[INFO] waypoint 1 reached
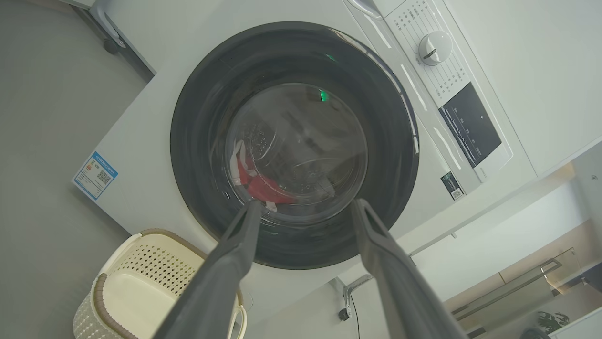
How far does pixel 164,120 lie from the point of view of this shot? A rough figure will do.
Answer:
About 14 in
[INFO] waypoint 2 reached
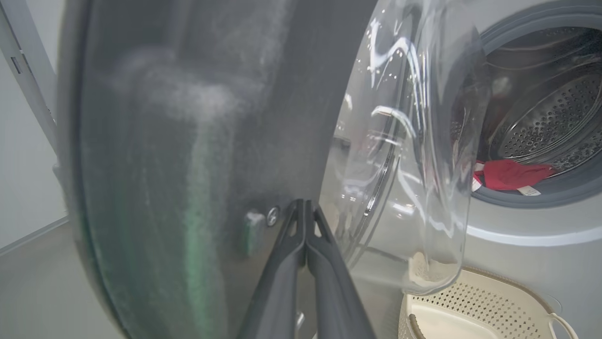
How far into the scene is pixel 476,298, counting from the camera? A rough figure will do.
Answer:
About 17 in
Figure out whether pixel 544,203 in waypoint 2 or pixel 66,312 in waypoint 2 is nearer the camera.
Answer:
Pixel 544,203 in waypoint 2
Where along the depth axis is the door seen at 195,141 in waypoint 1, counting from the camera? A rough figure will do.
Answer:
About 14 in
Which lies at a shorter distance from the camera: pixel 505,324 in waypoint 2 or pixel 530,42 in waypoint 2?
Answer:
Pixel 530,42 in waypoint 2
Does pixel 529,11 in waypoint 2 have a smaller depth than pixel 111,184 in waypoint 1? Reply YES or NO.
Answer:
YES
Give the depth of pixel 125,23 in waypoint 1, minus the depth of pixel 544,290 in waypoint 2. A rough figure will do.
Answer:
11 in
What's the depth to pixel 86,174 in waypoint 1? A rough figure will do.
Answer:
About 15 in
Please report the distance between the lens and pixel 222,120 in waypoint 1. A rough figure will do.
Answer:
About 15 in
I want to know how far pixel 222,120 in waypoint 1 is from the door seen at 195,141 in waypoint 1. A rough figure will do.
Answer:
About 2 in
